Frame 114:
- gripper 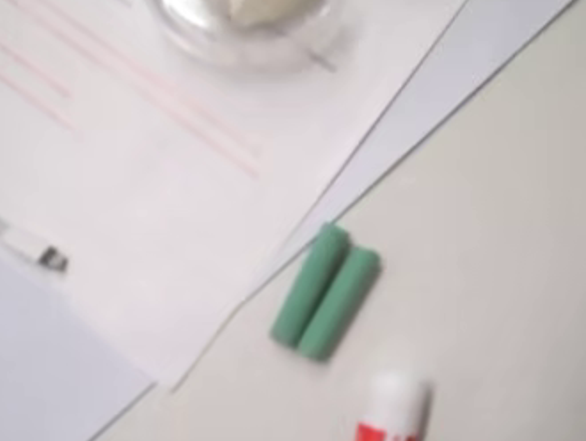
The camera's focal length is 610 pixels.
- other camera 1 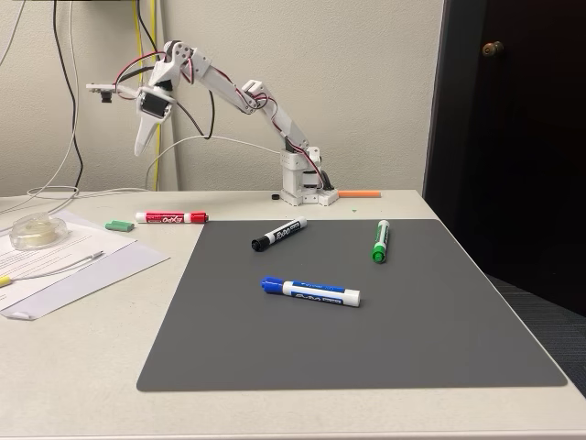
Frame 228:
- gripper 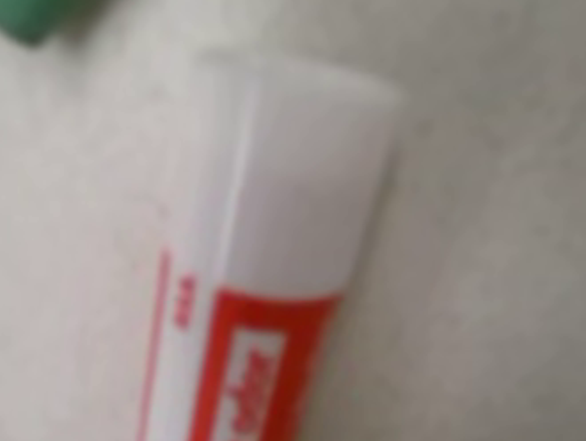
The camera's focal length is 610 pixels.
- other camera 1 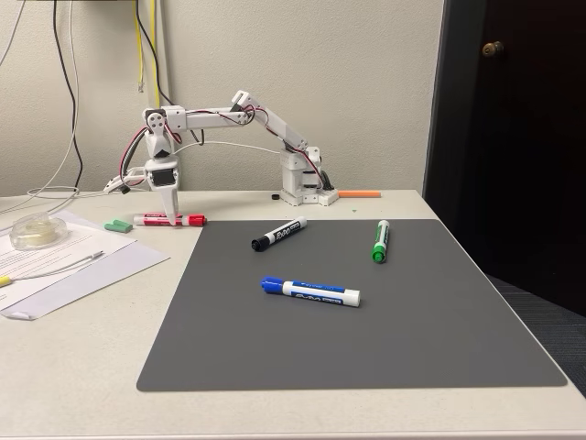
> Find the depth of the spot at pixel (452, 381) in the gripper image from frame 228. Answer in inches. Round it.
3 inches
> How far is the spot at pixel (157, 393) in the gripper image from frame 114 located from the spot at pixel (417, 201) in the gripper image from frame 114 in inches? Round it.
4 inches
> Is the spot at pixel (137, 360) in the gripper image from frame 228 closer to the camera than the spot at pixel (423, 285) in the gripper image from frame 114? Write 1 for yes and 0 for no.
1
